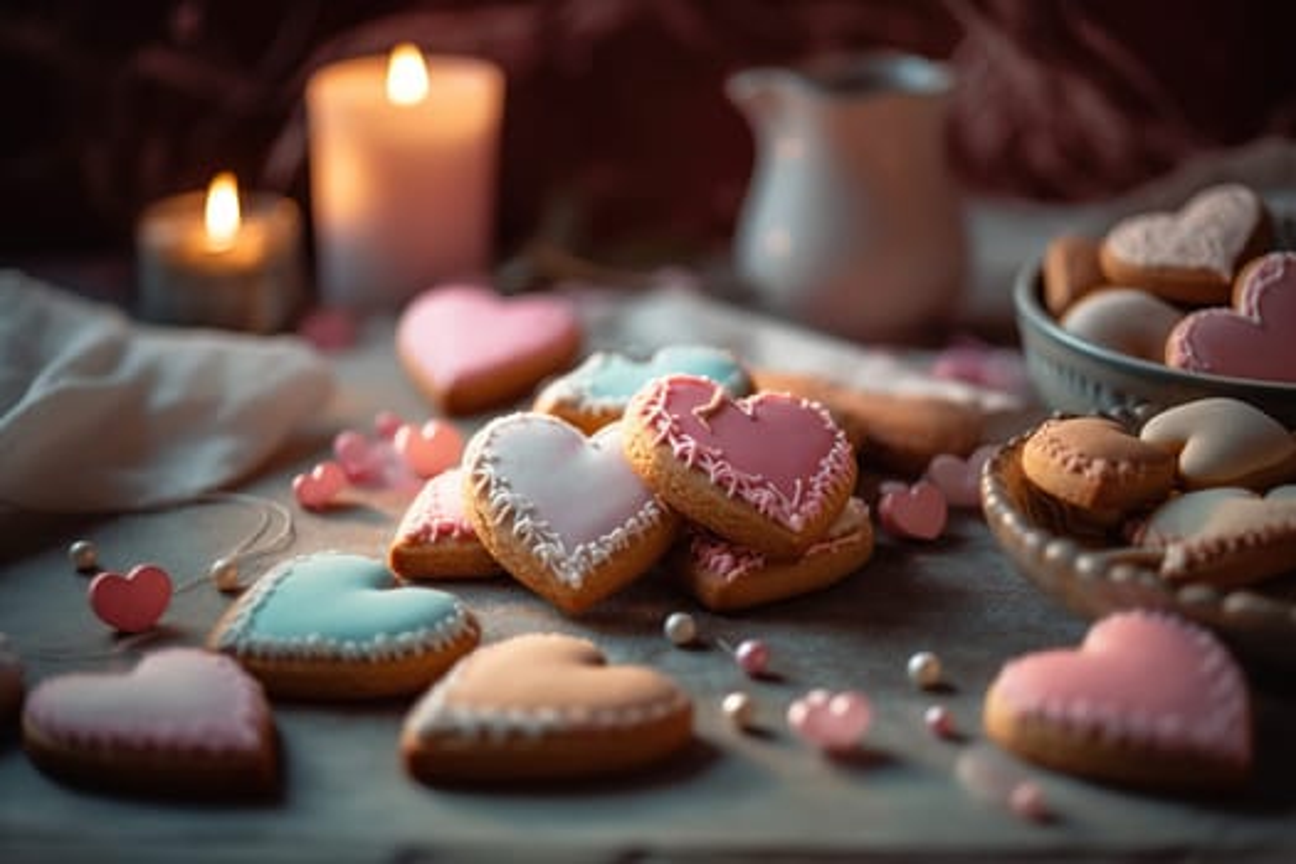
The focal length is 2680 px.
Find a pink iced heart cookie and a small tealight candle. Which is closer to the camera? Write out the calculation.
Pink iced heart cookie: at (1129, 707), depth ≈ 64.3 cm
Small tealight candle: at (220, 260), depth ≈ 92.8 cm
Comparison: 64.3 < 92.8
Closer to the camera: pink iced heart cookie
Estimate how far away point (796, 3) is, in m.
1.012
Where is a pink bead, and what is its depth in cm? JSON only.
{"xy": [830, 719], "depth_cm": 66.0}
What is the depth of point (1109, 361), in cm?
75.7
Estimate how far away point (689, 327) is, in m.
0.920
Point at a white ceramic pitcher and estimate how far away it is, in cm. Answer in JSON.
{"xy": [852, 198], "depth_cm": 90.9}
